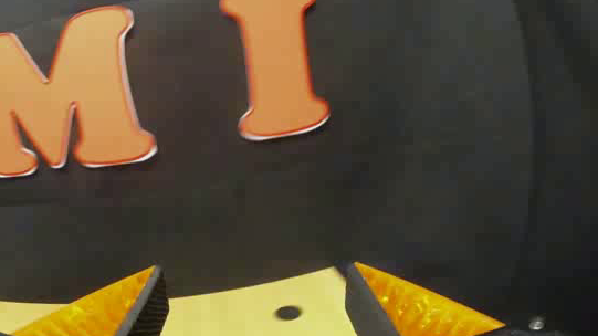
Query: distance from camera to the spot at pixel x=483, y=71, in cm? Tell me briefly.
Result: Close to 55.1 cm.
Query: Guess how far the booth wall @ x=422, y=154 is from the lens. Report lengths in cm. Tell me briefly.
Result: 62.6 cm or so.
Query: Less than 100 cm between the lens and the spot at pixel x=217, y=270?
Result: Yes
Query: Is the distance from the camera to the spot at pixel x=48, y=331 smaller than the distance from the camera to the spot at pixel x=275, y=11?
Result: Yes
